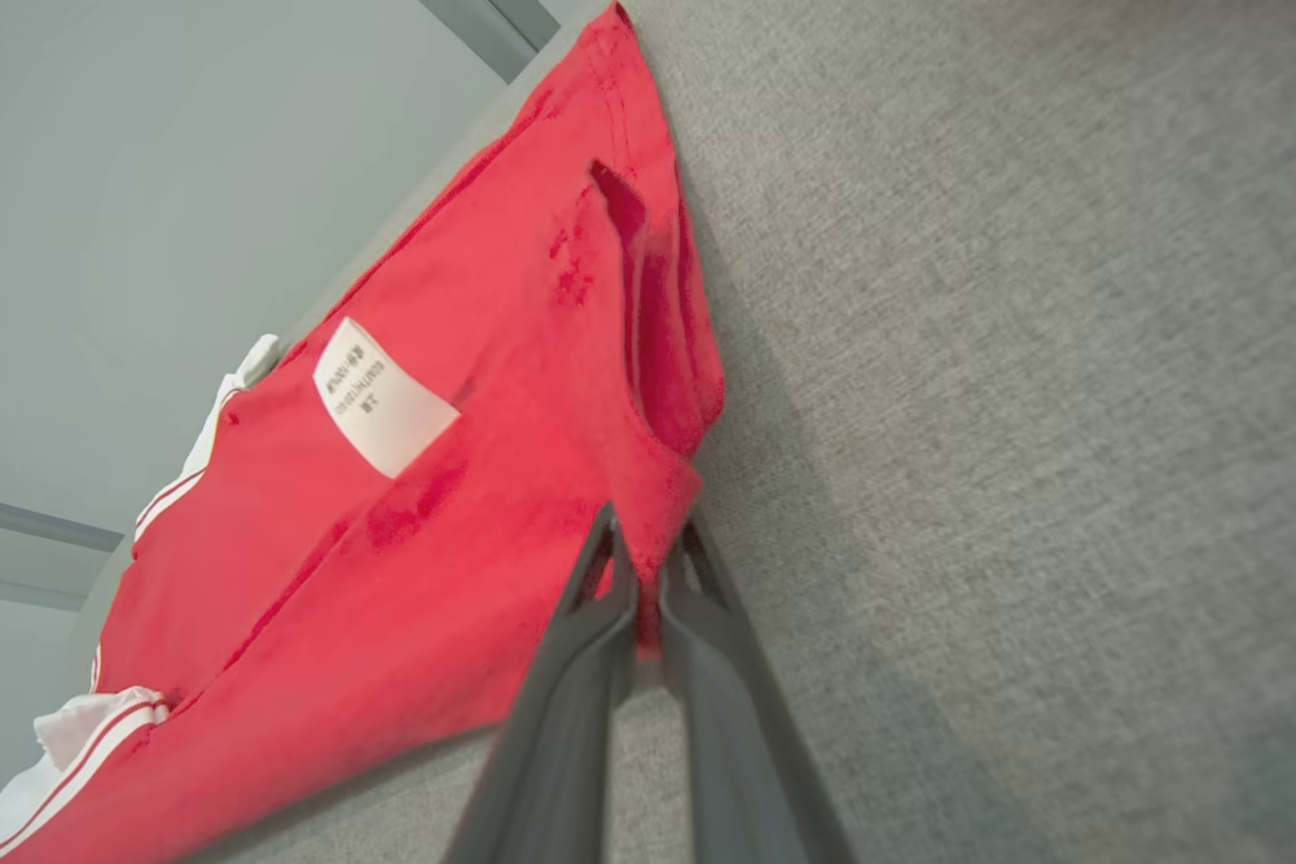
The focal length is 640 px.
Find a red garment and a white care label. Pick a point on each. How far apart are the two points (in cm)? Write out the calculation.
Red garment: pixel (339, 591), depth ~ 17.8 cm
White care label: pixel (391, 416), depth ~ 14.3 cm
Difference in the image plane ~ 5.5 cm
Depth difference = 17.8 - 14.3 = 3.5 cm
Straight-line distance = sqrt(difference in the image plane**2 + depth difference**2) = sqrt(5.5**2 + 3.5**2) = 6.5 cm
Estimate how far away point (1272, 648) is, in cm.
7.2
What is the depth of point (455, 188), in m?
0.24
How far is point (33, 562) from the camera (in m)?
0.91
